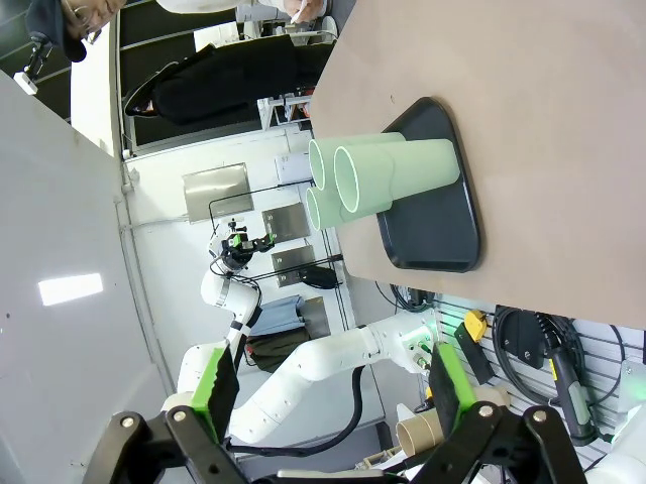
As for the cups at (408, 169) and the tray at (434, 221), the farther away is the tray.
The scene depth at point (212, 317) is 4.12 m.
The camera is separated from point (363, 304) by 4.09 m.
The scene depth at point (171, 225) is 4.06 m.
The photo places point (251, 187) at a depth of 4.28 m.
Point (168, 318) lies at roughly 4.01 m from the camera.
